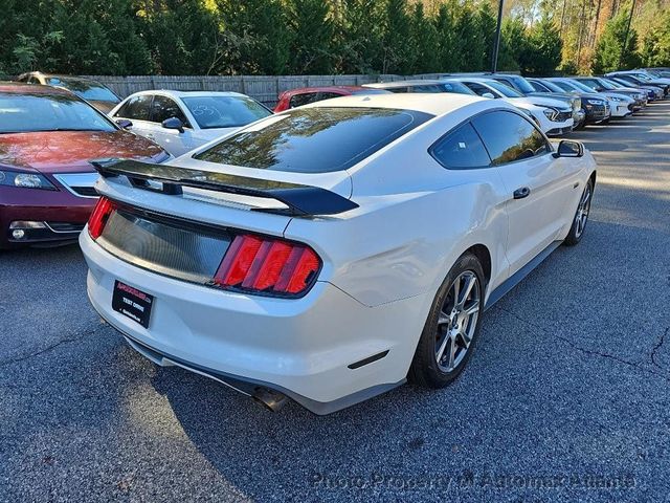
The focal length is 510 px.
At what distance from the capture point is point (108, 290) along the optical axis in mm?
2525

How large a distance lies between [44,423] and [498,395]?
2.30m

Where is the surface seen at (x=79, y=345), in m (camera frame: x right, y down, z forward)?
(-1.59, 0.58, 3.19)

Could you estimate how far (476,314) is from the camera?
298 cm

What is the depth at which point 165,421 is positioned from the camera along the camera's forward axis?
2.52 metres

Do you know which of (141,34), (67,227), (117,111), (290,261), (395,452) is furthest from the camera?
(141,34)

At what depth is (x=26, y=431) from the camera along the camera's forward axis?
243 cm

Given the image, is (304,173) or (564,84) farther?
(564,84)

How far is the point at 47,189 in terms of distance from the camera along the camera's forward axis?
4328 millimetres

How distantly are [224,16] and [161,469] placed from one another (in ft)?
62.9

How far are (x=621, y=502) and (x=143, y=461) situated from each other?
6.57ft

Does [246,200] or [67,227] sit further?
[67,227]

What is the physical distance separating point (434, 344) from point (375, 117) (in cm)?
140

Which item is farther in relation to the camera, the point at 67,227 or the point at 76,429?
the point at 67,227

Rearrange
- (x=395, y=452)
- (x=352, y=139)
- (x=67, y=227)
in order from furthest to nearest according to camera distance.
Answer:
(x=67, y=227)
(x=352, y=139)
(x=395, y=452)

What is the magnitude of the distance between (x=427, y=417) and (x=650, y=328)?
192 cm

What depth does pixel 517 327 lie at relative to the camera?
3506mm

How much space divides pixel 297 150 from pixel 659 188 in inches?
282

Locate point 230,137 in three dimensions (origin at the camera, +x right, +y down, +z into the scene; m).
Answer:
(-0.70, -0.76, 3.43)

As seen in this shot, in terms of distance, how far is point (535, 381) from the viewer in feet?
9.41

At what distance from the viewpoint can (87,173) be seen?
4.50m

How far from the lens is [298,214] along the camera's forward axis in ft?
6.51

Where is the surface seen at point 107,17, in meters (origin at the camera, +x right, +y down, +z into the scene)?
(-6.94, -7.14, 15.65)
